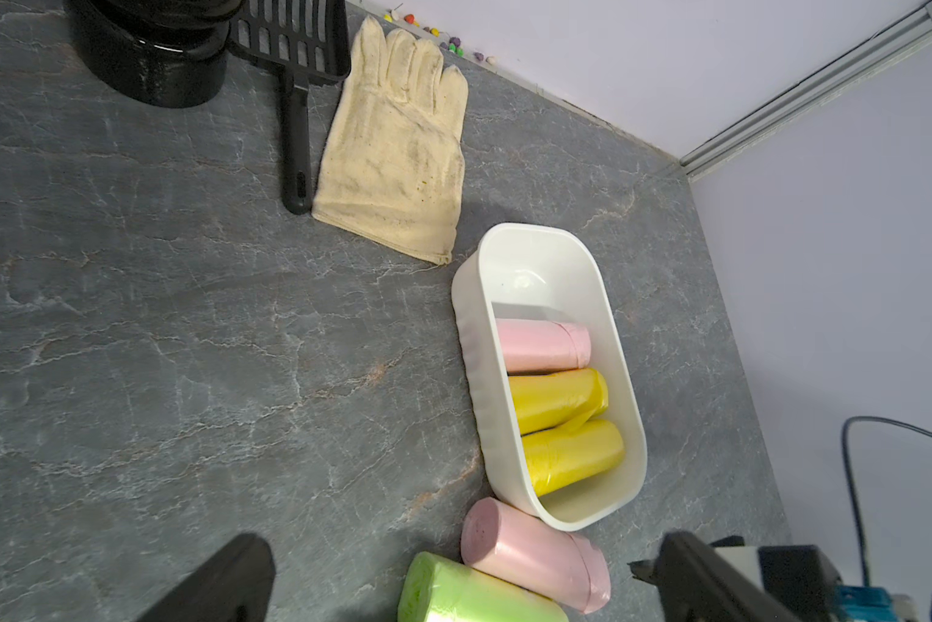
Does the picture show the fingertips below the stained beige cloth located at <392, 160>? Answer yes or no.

Yes.

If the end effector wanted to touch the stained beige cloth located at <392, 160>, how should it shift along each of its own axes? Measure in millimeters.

The TCP reaches the stained beige cloth located at <392, 160> after a tool-frame translation of 60 millimeters to the left, 40 millimeters up and 352 millimeters forward.

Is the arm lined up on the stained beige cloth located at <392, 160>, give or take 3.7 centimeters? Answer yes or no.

No

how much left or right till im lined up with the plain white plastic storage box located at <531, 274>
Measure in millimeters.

I'd say 85 millimeters to the right.

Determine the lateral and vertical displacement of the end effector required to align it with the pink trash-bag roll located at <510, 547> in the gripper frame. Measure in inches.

Aligning the claw with the pink trash-bag roll located at <510, 547> in the end effector's frame takes 1.6 inches to the right and 7.2 inches down.

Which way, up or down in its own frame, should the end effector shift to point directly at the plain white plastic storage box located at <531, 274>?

To aim directly at the plain white plastic storage box located at <531, 274>, the end effector must shift, in its own frame, down.

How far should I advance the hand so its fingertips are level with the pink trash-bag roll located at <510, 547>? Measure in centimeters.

13.6 centimeters more.

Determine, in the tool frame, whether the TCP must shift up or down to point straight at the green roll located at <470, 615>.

For pointing at the green roll located at <470, 615>, the required vertical shift in gripper coordinates is down.

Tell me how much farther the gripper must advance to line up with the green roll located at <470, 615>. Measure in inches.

Approx. 3.9 inches.

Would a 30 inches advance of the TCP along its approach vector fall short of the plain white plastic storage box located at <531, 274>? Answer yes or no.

No

